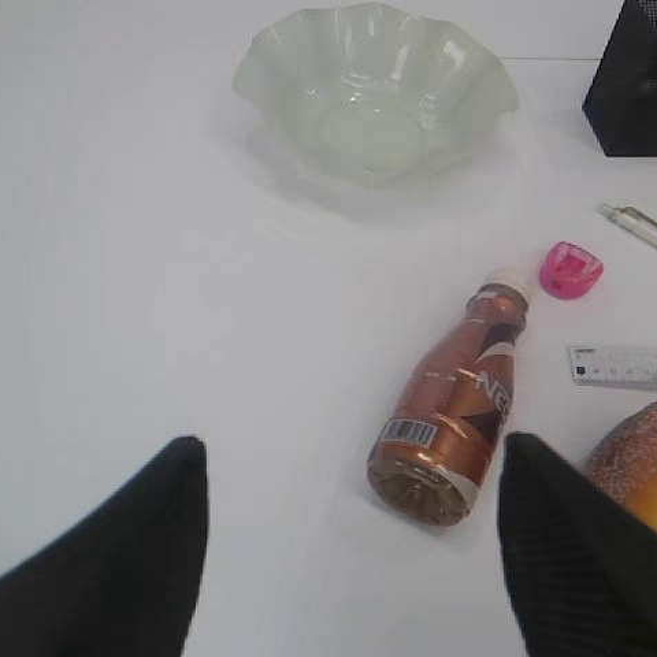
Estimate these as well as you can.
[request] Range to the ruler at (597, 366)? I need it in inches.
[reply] ~17.0 in
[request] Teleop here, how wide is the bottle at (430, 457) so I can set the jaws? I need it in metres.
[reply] ~0.054 m
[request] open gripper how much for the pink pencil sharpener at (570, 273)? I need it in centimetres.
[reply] ~3.6 cm
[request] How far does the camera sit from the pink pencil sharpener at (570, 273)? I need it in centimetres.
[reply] ~46.3 cm
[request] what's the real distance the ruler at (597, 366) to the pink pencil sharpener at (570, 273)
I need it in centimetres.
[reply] ~6.9 cm
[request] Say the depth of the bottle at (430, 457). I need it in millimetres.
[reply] ~322 mm
